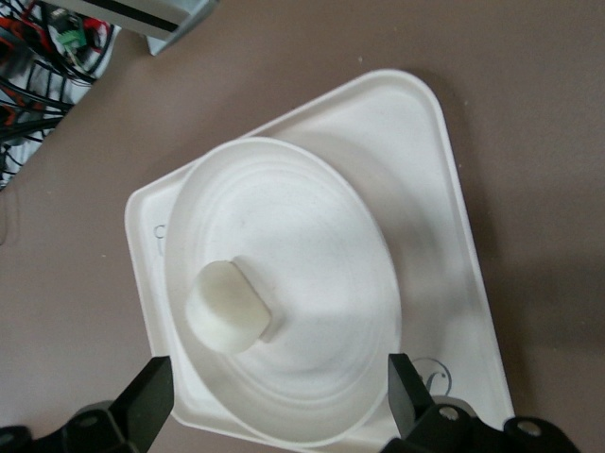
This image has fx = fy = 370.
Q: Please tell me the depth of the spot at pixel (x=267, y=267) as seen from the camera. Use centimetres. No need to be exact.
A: The camera is 26cm from the spot at pixel (x=267, y=267).
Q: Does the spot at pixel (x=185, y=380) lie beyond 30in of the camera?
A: No
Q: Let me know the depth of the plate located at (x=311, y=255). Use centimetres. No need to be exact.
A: Its depth is about 24cm.
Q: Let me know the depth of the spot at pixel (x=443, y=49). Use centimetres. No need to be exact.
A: The depth is 18cm.
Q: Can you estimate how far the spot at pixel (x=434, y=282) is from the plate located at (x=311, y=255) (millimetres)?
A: 79mm
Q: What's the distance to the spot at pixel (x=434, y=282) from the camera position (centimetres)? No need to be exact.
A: Roughly 19cm.
